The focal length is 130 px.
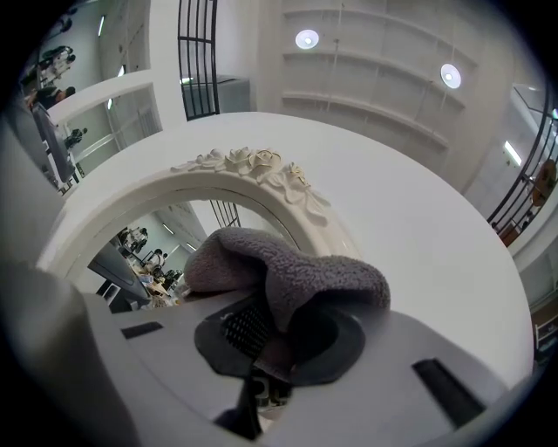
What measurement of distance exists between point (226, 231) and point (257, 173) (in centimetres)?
12.4

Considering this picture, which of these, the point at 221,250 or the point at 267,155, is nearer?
the point at 221,250

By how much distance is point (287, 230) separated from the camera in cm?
15.2

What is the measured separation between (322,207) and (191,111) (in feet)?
9.779

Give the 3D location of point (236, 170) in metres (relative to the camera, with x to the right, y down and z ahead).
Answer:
(-0.073, -0.083, 0.202)

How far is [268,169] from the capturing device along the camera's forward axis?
18.7 cm

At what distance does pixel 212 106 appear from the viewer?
1.992 metres

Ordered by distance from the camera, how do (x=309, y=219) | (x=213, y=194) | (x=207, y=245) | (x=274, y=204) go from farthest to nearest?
(x=213, y=194) > (x=274, y=204) > (x=309, y=219) > (x=207, y=245)

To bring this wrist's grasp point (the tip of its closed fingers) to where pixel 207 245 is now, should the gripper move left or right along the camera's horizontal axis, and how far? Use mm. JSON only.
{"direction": "left", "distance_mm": 50}

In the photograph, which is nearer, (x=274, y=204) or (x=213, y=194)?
(x=274, y=204)

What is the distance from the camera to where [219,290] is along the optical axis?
91 millimetres

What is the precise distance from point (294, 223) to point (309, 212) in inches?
0.80

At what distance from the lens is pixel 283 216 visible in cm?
15.5

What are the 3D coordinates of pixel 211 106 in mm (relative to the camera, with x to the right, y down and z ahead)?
(-1414, -2331, 1973)

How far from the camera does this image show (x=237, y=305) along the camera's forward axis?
7.0 centimetres

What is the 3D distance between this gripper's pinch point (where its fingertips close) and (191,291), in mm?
72

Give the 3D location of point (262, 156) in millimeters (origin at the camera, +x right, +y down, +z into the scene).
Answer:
(-29, -100, 191)

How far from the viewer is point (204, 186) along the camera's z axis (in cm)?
22.4

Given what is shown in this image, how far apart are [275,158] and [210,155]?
127 millimetres

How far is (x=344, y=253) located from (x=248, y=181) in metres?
0.159

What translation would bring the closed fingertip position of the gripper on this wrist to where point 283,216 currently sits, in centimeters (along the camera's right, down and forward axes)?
(1.0, -5.9, 4.9)

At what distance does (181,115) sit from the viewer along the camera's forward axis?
58.19 inches

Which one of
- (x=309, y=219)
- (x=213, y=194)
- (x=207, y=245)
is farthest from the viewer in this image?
(x=213, y=194)

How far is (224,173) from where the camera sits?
0.667 feet
